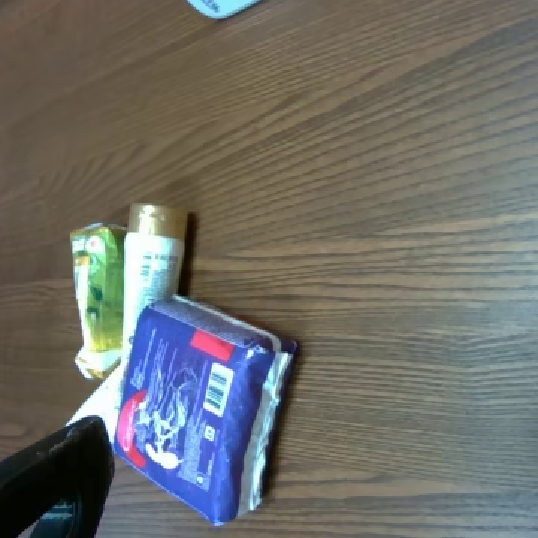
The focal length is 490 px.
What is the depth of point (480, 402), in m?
0.29
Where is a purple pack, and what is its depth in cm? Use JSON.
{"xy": [208, 365], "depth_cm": 33.1}
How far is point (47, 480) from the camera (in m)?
0.08
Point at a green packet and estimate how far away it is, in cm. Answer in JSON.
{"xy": [96, 239], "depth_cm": 42.4}
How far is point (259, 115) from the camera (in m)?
0.40
